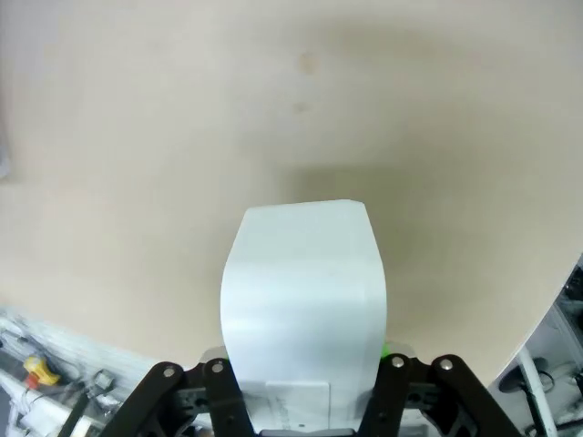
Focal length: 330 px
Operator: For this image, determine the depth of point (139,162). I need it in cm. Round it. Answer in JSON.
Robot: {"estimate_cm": 19}
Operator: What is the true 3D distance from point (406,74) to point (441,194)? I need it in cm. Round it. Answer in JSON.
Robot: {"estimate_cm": 7}
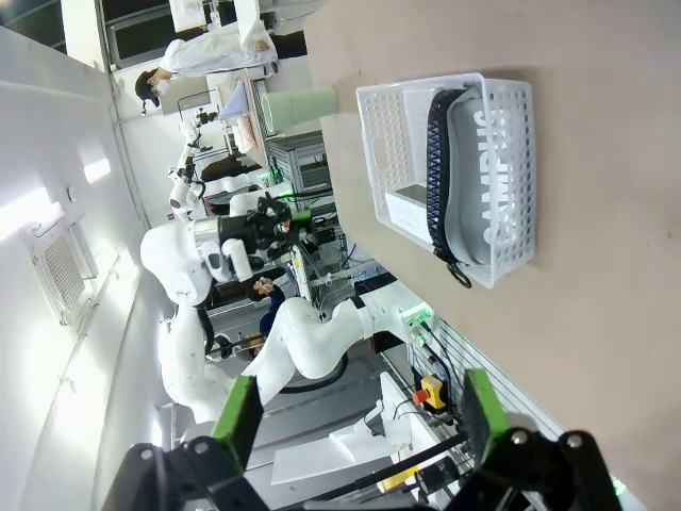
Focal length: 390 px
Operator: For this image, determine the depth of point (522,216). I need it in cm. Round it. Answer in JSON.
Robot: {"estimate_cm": 37}
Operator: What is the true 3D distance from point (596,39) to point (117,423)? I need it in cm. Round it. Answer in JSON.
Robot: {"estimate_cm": 350}
